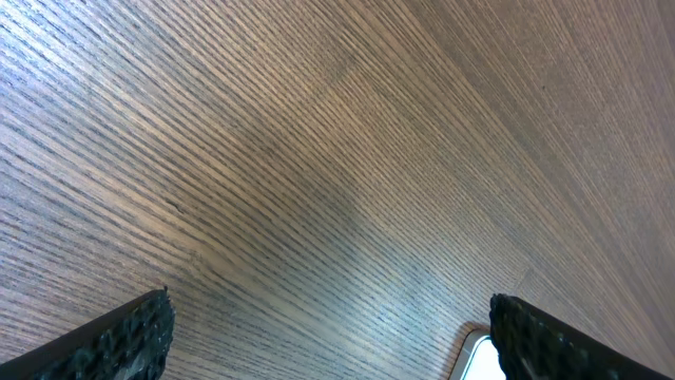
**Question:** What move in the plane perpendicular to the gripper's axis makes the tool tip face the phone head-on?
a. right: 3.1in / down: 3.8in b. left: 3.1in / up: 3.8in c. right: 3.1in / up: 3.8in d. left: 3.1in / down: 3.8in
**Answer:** a

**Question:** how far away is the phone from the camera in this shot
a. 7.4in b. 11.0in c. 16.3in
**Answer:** a

